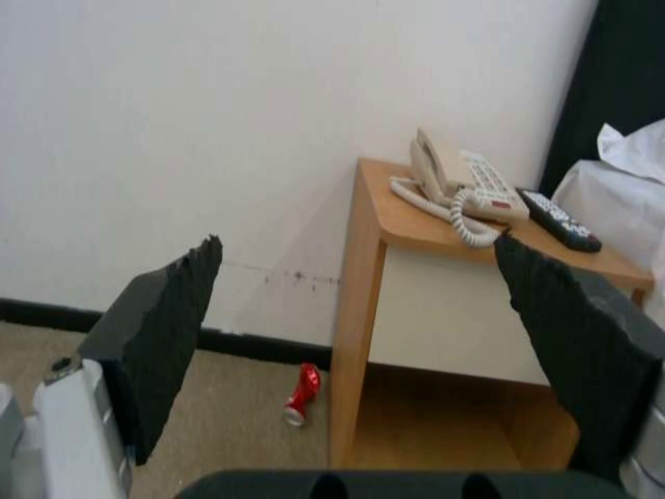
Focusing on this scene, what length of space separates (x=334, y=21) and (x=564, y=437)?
73.0cm

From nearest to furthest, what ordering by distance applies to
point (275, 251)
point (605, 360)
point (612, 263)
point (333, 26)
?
point (605, 360)
point (612, 263)
point (333, 26)
point (275, 251)

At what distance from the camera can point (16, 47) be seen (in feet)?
2.192

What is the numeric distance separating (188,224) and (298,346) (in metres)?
0.364

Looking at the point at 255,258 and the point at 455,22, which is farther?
the point at 255,258

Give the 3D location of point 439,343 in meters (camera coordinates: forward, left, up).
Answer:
(0.523, -0.162, -0.106)

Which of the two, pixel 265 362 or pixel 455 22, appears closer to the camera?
pixel 455 22

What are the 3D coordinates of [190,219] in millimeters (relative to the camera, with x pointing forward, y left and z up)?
(787, 341, 58)

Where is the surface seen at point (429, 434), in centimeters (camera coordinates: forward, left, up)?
(73.1, -20.4, -29.8)

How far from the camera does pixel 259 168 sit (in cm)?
75.4

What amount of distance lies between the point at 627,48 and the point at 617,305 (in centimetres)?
82.2

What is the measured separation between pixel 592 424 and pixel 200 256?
0.370ft

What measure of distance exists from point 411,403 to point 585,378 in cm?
75.1

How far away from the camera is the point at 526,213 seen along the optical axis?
536 millimetres

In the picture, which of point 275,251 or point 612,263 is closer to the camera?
point 612,263

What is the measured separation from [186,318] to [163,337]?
0.012 m

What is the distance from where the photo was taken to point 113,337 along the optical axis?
7.2 cm

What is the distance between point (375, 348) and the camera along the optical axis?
526mm

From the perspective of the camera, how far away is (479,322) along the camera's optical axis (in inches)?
20.12

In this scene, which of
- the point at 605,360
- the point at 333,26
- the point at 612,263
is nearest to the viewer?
the point at 605,360

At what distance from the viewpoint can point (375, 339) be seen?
1.707ft

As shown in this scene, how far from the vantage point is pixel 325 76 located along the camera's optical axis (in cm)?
69.8

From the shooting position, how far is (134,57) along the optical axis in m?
0.678
